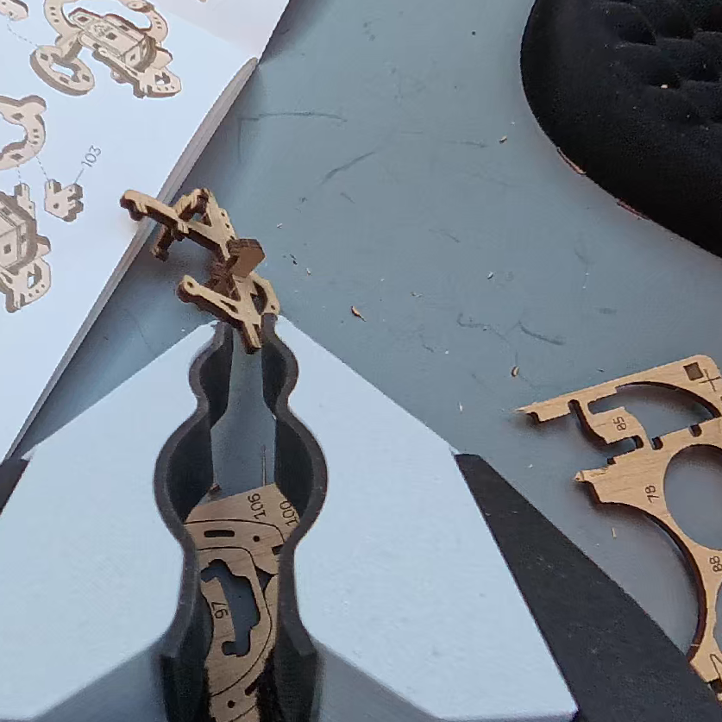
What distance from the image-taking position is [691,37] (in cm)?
23.0

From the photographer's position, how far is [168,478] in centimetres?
8.9

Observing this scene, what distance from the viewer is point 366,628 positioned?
0.235ft

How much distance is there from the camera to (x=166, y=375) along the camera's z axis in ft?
0.36
